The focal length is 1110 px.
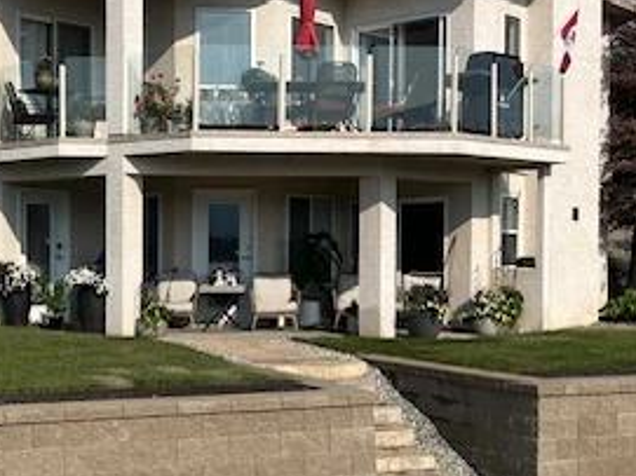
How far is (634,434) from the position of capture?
11.4 m

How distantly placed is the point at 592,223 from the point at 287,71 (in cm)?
771

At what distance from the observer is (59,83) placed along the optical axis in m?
17.6

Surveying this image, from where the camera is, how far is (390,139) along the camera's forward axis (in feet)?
54.7

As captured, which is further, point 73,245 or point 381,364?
point 73,245

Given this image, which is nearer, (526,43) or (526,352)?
(526,352)

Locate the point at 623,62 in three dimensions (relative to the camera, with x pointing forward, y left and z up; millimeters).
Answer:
(23681, -6203, 3589)

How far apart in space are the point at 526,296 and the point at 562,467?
9.33 metres

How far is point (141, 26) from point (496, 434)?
9.50 m

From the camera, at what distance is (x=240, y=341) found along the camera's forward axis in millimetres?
15791

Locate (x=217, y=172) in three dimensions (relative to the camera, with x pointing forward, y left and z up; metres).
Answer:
(17.21, 1.58, 1.02)

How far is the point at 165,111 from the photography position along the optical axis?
55.5ft

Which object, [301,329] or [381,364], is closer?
[381,364]

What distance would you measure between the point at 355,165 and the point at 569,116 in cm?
557

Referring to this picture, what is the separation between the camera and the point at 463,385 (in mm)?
11836

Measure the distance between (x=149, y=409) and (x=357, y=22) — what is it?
13086 mm

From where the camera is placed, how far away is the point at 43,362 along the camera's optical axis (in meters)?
11.7

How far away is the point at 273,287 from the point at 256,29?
4412 mm

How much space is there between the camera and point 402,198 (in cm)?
2040

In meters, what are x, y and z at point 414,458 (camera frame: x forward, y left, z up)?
(11.47, -0.98, -2.27)

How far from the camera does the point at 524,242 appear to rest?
20753 mm
